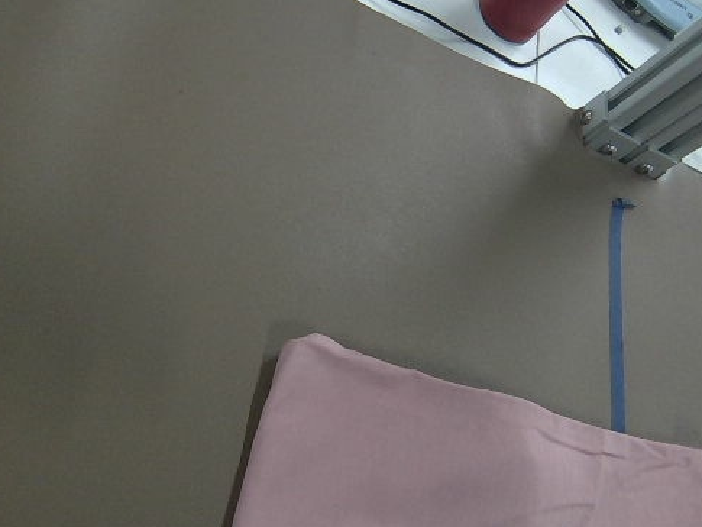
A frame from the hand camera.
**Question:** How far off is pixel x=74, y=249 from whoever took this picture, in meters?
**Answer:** 0.28 meters.

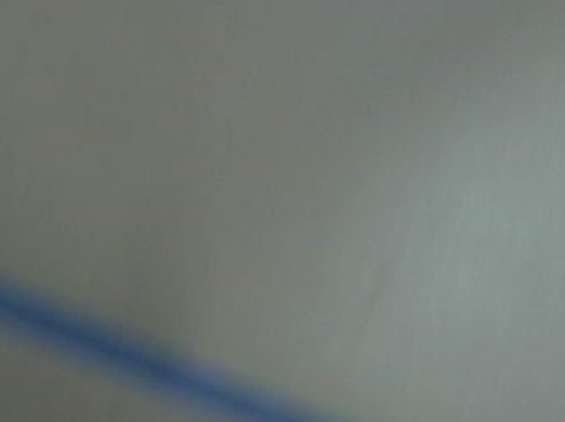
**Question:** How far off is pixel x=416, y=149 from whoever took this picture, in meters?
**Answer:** 0.29 meters.

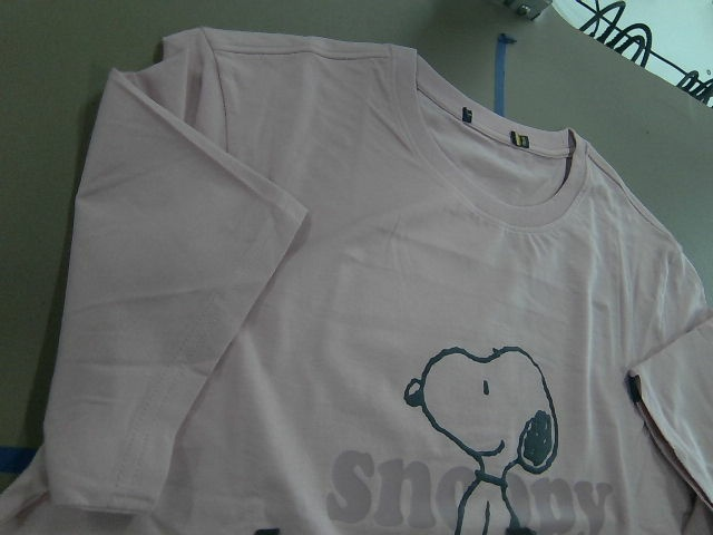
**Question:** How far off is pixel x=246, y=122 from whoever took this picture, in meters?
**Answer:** 0.30 meters.

